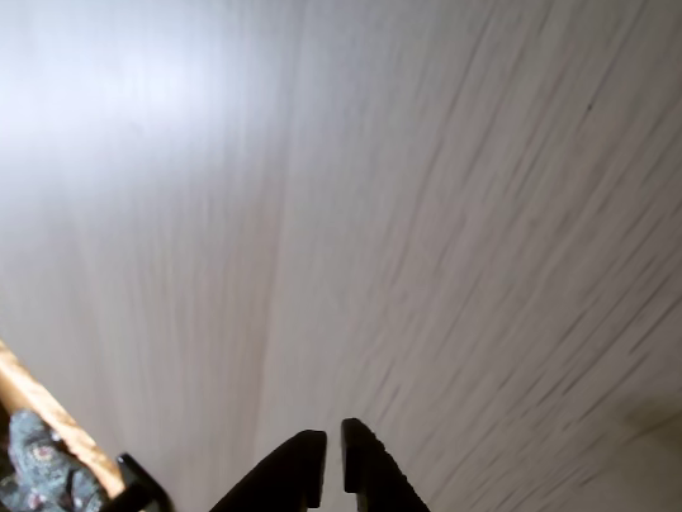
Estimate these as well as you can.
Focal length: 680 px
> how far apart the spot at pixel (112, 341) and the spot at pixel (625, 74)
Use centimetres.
35.9 cm.
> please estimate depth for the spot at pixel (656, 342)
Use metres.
0.155 m.
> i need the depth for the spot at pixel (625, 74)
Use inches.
5.2 in.
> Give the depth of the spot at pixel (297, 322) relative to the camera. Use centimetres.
25.7 cm.
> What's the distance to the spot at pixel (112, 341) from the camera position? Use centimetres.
41.7 cm.
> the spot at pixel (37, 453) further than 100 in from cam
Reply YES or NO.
NO.
